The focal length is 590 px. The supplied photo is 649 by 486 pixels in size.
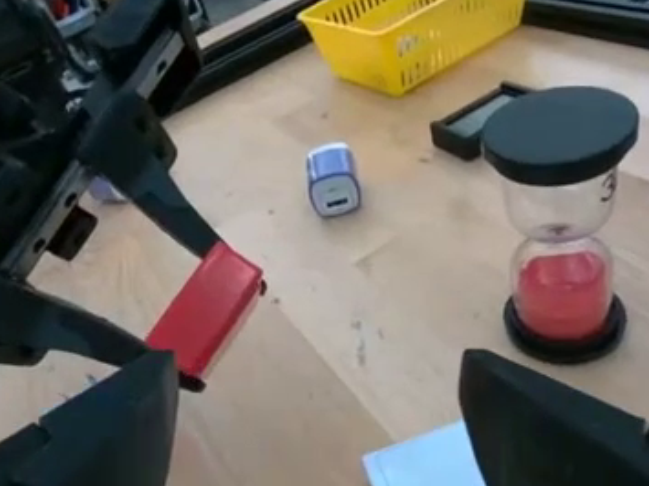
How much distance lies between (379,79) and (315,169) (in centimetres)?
13.9

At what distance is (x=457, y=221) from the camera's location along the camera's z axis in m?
0.334

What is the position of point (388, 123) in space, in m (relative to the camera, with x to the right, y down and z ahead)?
(0.044, -0.085, 0.436)

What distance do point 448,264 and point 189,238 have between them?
0.518 ft

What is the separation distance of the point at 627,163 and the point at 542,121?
0.509ft

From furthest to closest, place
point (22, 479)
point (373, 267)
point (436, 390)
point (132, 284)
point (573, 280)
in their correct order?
point (132, 284)
point (373, 267)
point (436, 390)
point (573, 280)
point (22, 479)

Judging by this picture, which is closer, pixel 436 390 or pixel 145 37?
pixel 145 37

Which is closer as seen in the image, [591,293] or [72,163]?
[72,163]

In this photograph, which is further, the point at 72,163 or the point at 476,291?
the point at 476,291

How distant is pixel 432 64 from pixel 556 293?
0.275 m

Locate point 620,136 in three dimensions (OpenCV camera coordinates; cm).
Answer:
(8.8, -3.2, 19.1)

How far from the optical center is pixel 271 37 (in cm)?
59.2

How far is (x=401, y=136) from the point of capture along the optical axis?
16.47 inches

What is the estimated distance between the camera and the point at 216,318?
0.157m

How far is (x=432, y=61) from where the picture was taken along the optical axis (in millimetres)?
461

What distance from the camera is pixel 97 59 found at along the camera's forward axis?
19.8 centimetres

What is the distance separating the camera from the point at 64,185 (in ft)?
0.654

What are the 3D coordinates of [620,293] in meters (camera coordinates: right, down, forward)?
(0.127, 0.022, 0.271)

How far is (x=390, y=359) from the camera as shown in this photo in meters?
0.272

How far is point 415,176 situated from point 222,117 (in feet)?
0.719

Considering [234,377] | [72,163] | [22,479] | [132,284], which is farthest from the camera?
[132,284]

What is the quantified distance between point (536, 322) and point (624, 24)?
0.923ft

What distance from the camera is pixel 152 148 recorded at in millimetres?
207
